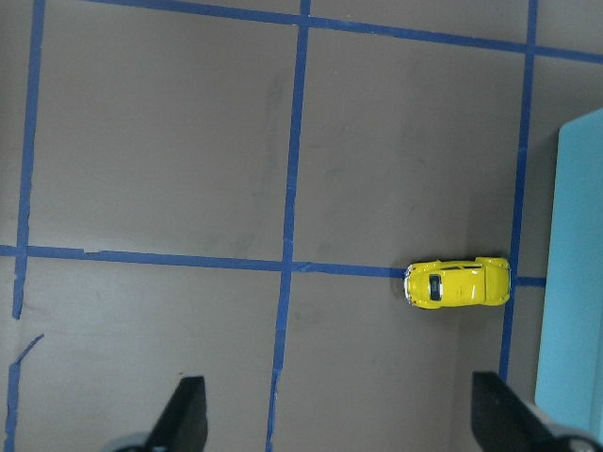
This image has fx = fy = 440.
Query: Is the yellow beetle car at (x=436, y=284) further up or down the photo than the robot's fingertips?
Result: Up.
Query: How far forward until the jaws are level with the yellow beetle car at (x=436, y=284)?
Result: About 25.7 cm.
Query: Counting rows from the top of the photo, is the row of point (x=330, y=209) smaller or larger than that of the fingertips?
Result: Smaller.
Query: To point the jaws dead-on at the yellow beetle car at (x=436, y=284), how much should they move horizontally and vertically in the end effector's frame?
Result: 11.4 cm right, 2.7 cm down.
